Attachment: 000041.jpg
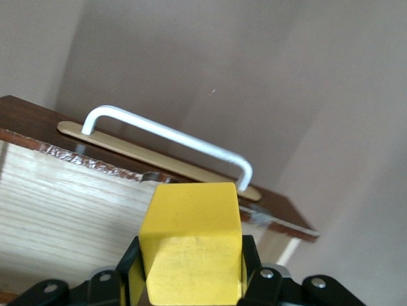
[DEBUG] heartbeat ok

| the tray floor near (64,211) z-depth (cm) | 30.7 |
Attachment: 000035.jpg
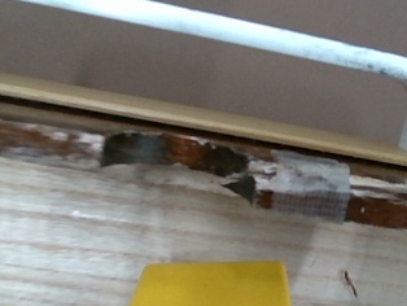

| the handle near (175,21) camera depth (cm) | 15.0 |
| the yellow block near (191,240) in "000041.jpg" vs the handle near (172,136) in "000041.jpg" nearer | yellow block |
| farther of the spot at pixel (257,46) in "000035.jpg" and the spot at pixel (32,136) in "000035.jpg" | spot at pixel (257,46) in "000035.jpg" |
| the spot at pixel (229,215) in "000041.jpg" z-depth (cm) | 14.3 |
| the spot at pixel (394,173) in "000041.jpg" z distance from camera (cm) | 47.5 |
